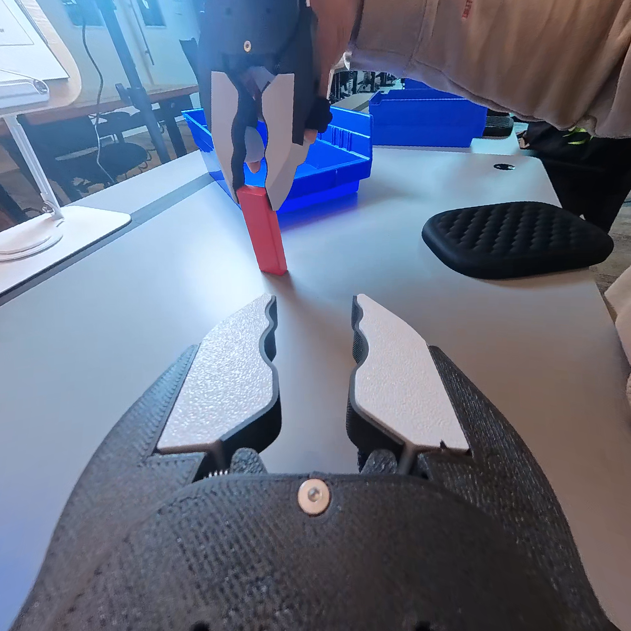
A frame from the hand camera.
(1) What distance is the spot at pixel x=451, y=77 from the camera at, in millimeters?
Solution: 242
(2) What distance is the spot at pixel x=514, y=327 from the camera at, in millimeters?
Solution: 226
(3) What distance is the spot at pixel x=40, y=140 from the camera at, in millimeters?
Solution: 1130
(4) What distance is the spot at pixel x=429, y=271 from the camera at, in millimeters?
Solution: 285
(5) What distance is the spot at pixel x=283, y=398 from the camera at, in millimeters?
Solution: 192
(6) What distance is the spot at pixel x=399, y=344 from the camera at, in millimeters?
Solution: 94
